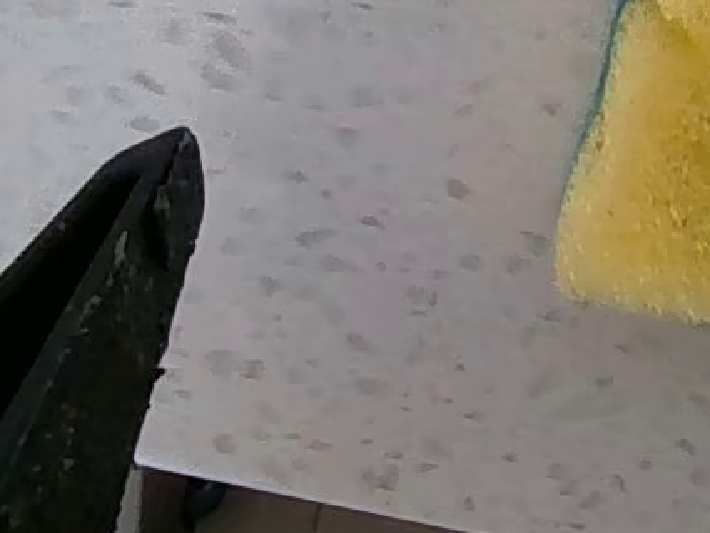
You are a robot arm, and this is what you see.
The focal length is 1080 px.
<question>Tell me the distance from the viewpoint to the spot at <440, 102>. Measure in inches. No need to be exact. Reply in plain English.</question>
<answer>The distance between the lens and the spot at <440, 102> is 6 in.</answer>
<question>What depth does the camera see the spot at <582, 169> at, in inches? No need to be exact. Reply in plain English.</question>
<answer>The distance from the camera to the spot at <582, 169> is 5 in.</answer>
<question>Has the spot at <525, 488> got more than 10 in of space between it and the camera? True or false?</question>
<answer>false</answer>
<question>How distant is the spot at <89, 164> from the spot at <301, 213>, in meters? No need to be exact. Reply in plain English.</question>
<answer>The actual distance between the spot at <301, 213> and the spot at <89, 164> is close to 0.03 m.</answer>
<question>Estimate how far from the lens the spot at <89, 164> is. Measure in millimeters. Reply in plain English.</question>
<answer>Looking through the camera, the spot at <89, 164> is about 148 mm away.</answer>
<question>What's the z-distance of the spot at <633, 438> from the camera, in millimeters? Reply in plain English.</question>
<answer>From the viewpoint of this photo, the spot at <633, 438> is 159 mm away.</answer>
